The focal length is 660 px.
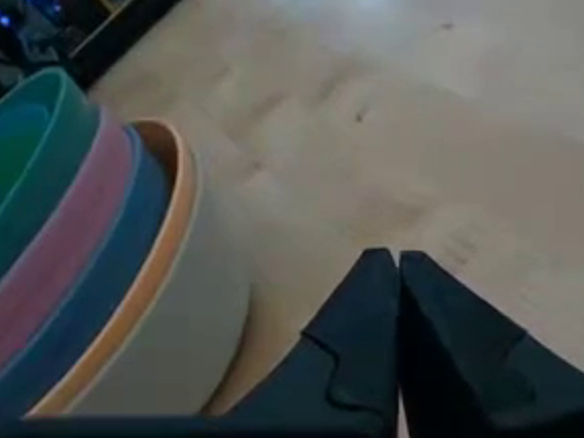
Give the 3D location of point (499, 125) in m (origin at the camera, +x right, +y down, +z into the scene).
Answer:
(0.086, -0.039, 0.268)

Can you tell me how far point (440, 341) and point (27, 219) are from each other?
0.567 ft

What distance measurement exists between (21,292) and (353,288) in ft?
0.51

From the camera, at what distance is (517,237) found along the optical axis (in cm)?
22.8

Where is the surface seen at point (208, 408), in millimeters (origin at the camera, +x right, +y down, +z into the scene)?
(-33, 75, 273)

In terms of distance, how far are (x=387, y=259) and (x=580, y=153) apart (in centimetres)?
16.2

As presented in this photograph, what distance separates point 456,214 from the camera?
0.833 ft

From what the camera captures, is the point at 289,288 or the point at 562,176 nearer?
the point at 562,176

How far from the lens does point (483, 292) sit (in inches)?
8.82

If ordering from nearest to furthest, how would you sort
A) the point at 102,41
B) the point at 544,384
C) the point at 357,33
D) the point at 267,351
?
the point at 544,384, the point at 267,351, the point at 357,33, the point at 102,41

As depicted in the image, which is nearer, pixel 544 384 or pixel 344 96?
pixel 544 384

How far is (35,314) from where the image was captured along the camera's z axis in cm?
21.6

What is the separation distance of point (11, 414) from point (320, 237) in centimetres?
13.8

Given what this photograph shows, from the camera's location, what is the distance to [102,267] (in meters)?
0.22

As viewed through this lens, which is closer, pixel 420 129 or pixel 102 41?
pixel 420 129

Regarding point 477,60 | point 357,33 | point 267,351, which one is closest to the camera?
point 267,351

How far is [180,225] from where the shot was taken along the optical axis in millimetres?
236

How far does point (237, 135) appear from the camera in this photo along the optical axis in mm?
413

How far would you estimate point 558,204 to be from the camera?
226mm

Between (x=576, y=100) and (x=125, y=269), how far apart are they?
0.18m

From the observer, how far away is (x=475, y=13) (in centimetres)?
33.1

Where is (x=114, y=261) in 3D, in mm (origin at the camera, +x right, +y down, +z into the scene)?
(-59, 14, 227)

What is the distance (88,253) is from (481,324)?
0.17 meters
